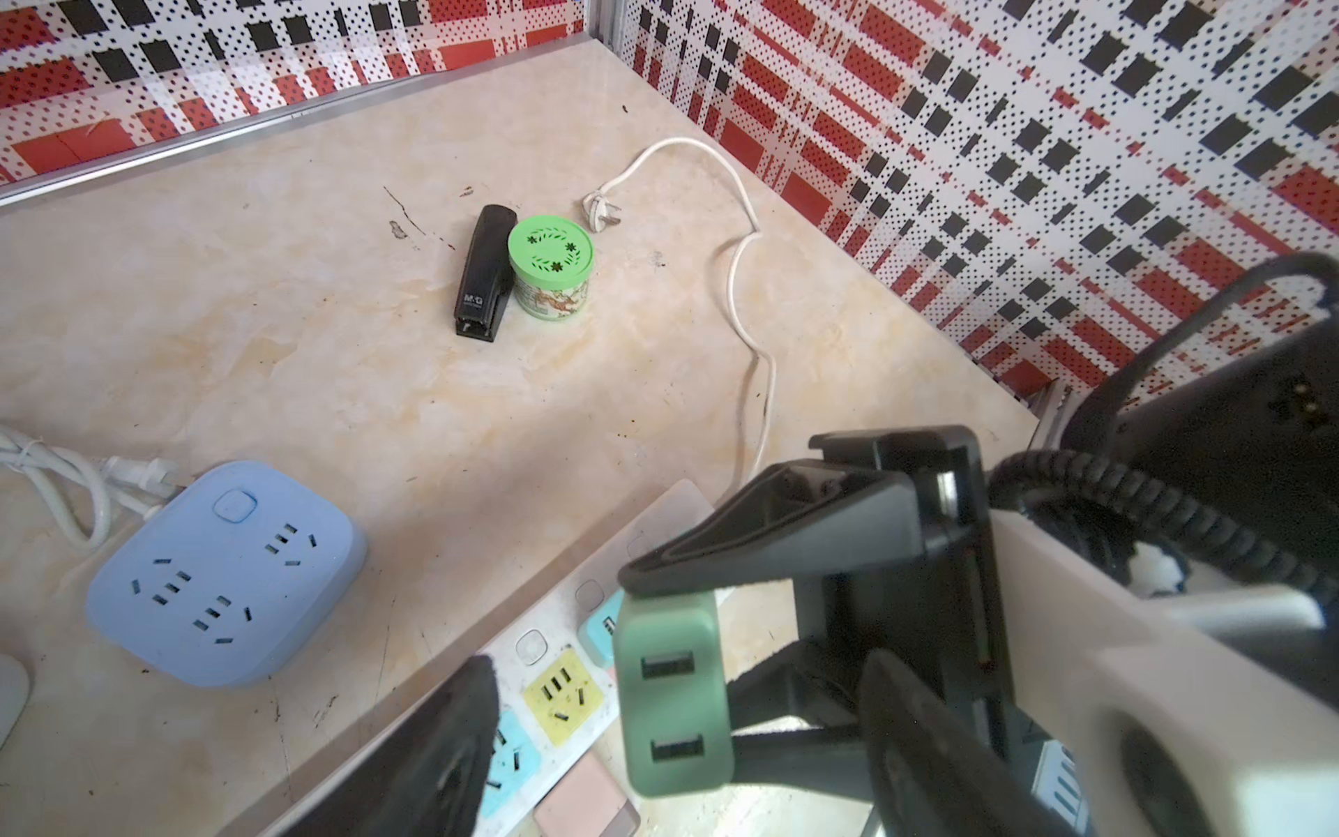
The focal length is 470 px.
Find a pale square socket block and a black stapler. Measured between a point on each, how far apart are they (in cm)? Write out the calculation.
Pale square socket block: at (225, 572), depth ≈ 25.5 cm
Black stapler: at (482, 273), depth ≈ 36.9 cm
Difference in the image plane ≈ 20.5 cm
Depth difference = 36.9 − 25.5 = 11.4 cm
Distance = √(difference in the image plane² + depth difference²) = √(20.5² + 11.4²) = 23.5 cm
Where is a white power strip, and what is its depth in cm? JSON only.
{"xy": [558, 696], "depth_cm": 26.8}
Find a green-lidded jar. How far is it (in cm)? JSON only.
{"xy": [551, 264], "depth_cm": 38.0}
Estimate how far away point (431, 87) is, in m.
0.51
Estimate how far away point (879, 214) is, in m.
0.58
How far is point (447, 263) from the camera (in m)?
0.41
